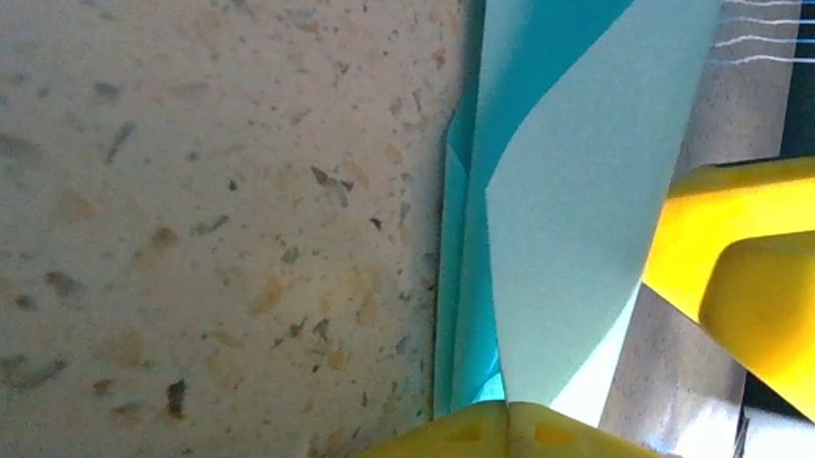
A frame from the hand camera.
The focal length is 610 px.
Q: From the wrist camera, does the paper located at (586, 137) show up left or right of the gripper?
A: Right!
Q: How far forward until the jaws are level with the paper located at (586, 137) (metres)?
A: Around 0.024 metres to go.
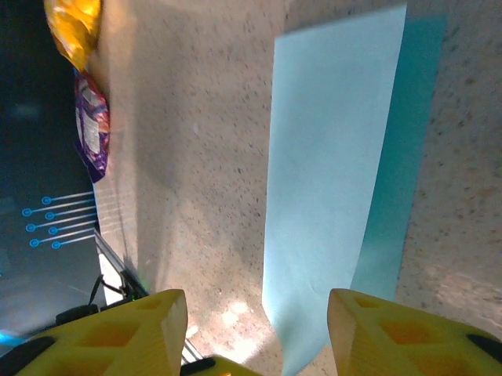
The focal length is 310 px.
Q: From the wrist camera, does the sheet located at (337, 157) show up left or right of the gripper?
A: Right!
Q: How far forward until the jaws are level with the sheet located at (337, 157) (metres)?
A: Around 0.097 metres to go.
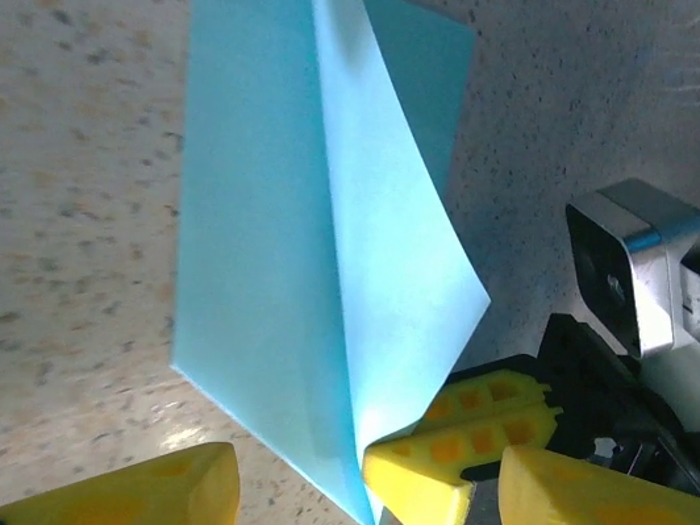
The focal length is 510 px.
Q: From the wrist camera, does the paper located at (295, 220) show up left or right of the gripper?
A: Left!
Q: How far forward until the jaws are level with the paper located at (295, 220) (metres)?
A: Around 0.066 metres to go.
